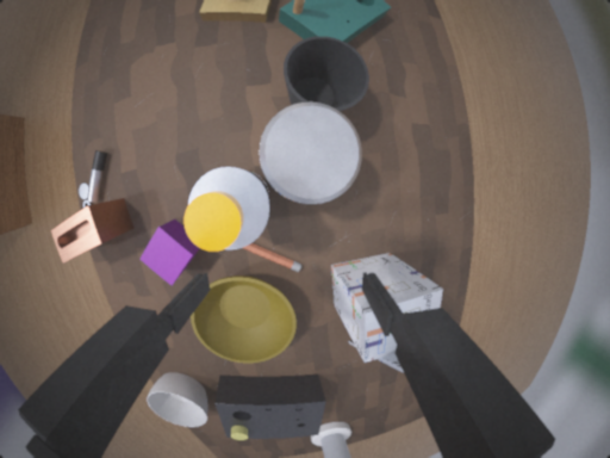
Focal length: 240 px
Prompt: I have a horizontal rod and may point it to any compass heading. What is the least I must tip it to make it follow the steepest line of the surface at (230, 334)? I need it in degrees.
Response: 49°

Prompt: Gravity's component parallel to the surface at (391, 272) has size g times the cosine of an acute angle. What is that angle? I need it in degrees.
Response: 0°

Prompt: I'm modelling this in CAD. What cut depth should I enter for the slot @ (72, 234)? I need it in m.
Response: 0.026 m

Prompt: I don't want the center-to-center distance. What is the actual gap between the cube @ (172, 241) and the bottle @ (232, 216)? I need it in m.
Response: 0.045 m

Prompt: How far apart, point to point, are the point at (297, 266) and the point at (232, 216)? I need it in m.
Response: 0.176 m

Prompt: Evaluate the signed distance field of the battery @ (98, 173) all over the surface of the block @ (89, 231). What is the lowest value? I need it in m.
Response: 0.011 m

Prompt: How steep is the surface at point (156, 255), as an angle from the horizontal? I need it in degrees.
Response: 0°

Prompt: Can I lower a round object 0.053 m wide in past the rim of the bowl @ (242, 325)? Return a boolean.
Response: True

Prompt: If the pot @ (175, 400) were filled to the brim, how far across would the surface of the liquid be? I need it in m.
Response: 0.100 m

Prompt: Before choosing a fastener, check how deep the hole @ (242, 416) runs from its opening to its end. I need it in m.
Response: 0.015 m

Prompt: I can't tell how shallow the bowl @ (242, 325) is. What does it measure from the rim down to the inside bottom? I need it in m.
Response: 0.039 m

